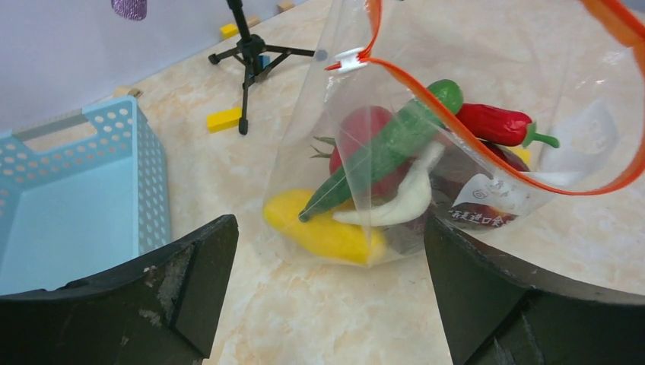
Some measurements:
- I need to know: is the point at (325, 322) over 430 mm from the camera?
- no
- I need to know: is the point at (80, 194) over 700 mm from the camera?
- no
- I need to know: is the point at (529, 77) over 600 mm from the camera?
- no
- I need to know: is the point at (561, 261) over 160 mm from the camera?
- yes
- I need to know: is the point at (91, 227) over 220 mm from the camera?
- yes
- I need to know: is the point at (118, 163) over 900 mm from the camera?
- no
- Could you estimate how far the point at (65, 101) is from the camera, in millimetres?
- 533 mm
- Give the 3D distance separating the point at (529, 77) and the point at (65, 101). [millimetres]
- 720 mm
